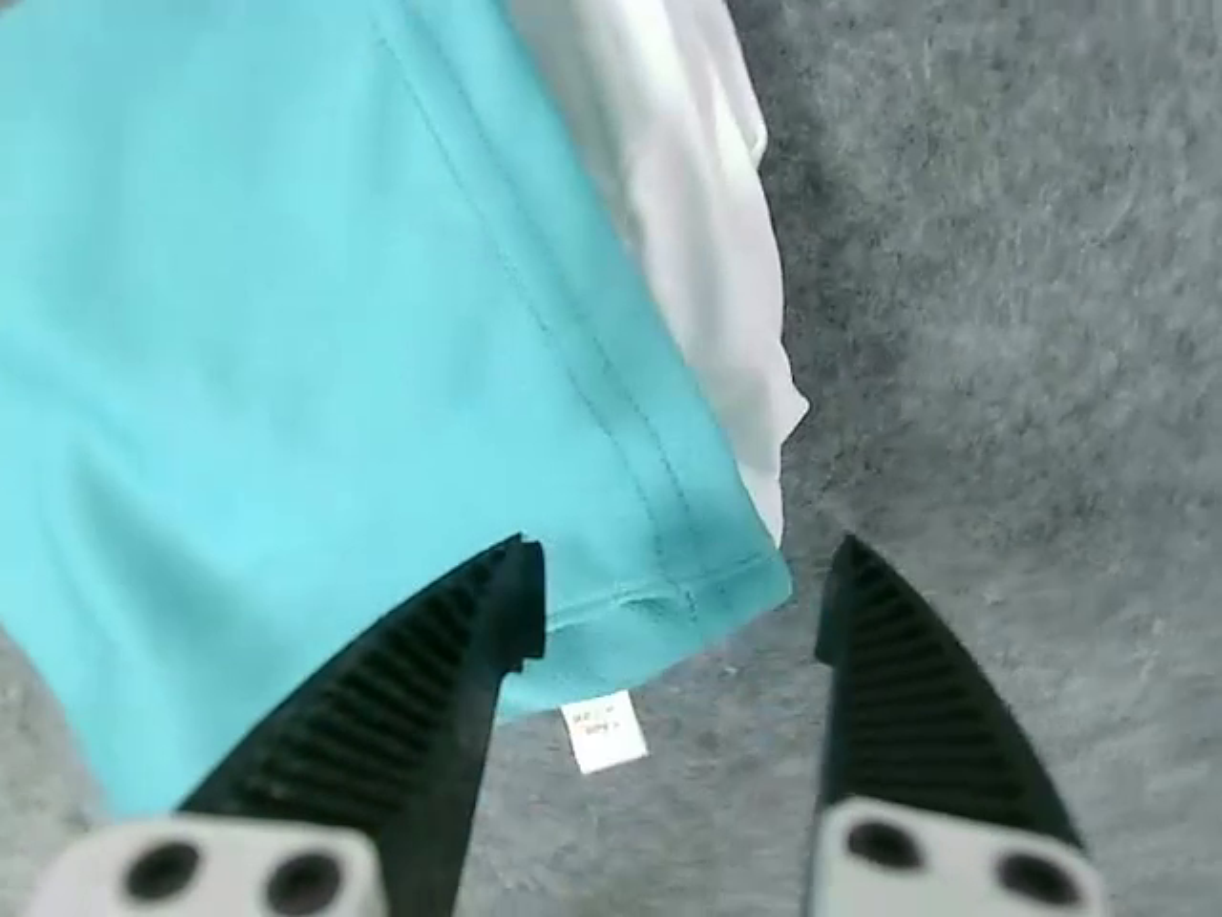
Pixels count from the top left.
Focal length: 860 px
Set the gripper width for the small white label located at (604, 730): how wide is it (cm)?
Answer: 1.3 cm
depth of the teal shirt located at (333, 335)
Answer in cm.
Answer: 14.4 cm
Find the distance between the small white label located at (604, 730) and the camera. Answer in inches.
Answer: 6.3 in
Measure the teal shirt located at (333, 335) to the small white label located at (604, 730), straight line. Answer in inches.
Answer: 3.4 in
